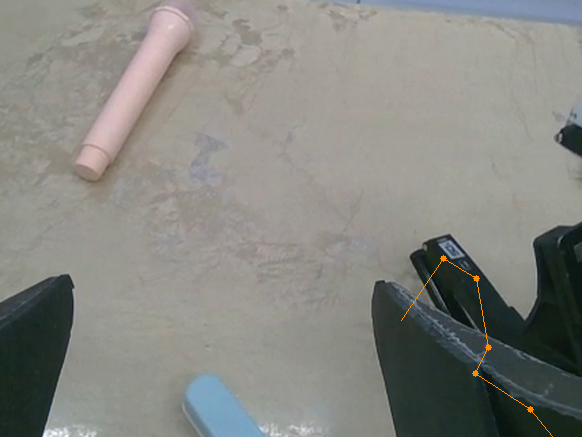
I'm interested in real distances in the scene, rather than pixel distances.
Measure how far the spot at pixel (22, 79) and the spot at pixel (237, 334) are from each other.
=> approximately 334mm
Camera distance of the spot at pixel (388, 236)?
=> approximately 499mm
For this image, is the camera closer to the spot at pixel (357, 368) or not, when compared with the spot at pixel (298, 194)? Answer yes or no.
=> yes
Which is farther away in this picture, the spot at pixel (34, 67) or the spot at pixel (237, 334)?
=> the spot at pixel (34, 67)
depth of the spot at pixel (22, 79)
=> approximately 507mm
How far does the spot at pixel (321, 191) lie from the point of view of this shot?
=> approximately 510mm
